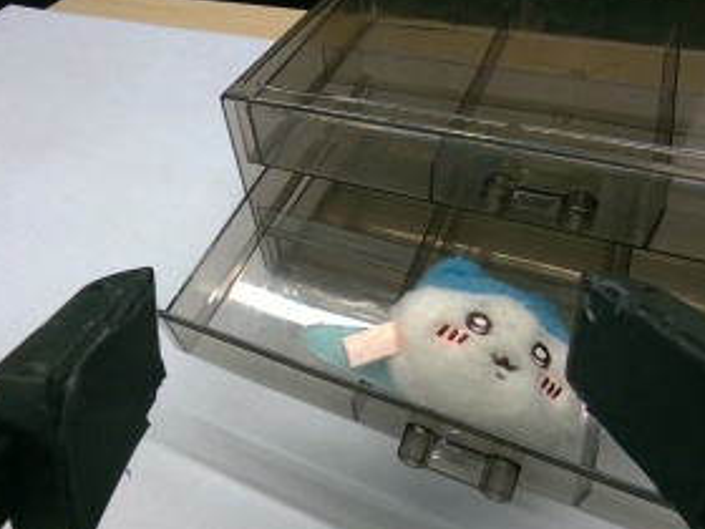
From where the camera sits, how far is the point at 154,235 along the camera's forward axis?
30.4cm

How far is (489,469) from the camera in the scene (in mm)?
160

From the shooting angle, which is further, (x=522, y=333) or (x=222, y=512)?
(x=222, y=512)

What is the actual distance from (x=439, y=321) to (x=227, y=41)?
37.7 cm

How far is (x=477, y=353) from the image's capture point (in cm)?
16.3

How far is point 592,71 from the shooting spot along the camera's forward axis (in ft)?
0.826

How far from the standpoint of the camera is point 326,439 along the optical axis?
220 millimetres

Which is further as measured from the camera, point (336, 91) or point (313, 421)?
point (336, 91)

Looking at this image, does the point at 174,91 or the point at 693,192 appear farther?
the point at 174,91

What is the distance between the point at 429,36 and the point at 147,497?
24.4 centimetres

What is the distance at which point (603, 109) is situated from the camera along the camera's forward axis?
23.0 centimetres

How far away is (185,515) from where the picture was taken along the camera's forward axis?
203 mm

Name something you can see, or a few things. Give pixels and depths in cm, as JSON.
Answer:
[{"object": "plush toy", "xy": [477, 361], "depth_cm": 16.2}]

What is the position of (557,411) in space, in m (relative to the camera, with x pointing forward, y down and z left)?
(0.166, 0.044, -0.061)

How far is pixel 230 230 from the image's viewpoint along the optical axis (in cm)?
21.5

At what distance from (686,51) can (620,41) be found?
0.085 ft

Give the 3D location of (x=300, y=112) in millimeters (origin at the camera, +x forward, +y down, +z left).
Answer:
(194, -54, 19)

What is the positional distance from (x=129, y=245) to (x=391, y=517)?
20.0 centimetres
